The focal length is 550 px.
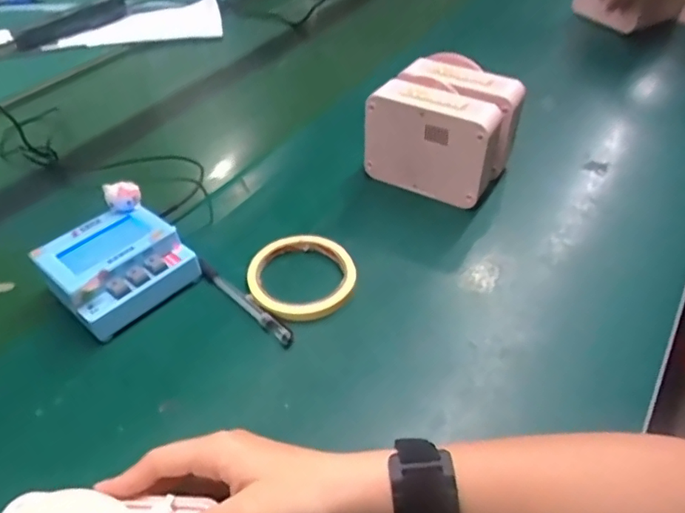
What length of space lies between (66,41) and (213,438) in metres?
0.848

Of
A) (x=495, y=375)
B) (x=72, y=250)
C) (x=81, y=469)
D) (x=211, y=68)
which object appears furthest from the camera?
(x=211, y=68)

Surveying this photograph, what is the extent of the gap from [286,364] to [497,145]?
299 mm

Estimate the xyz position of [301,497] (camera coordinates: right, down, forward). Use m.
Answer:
(-0.021, 0.125, 0.286)

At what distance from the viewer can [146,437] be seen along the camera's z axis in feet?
1.255

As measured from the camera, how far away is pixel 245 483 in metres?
0.292

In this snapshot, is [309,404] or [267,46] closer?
[309,404]

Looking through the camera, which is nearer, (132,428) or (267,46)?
(132,428)

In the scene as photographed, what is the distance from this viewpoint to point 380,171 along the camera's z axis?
22.84 inches

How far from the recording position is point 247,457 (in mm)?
301

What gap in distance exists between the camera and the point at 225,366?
16.65 inches

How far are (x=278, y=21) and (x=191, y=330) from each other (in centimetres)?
70.9

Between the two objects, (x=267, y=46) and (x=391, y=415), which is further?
(x=267, y=46)

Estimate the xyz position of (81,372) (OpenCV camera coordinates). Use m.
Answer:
(-0.202, 0.090, 0.425)

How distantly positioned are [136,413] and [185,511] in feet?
0.367

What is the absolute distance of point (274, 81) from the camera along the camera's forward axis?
3.371 ft

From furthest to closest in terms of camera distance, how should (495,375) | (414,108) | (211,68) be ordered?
(211,68) > (414,108) > (495,375)

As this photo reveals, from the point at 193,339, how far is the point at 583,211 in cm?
38.9

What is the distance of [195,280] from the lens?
1.591 ft

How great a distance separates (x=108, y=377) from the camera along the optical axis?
1.369ft

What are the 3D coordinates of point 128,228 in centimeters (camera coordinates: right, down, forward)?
(-18.8, -2.5, 48.3)

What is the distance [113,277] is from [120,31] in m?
0.680

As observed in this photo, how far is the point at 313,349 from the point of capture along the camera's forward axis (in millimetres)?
434
